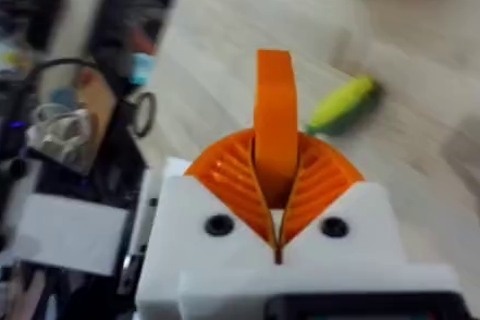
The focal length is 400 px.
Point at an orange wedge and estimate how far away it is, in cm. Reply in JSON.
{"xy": [275, 103], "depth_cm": 15.3}
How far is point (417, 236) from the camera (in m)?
0.347
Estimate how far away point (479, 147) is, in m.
0.324
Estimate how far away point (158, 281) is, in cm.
10.2
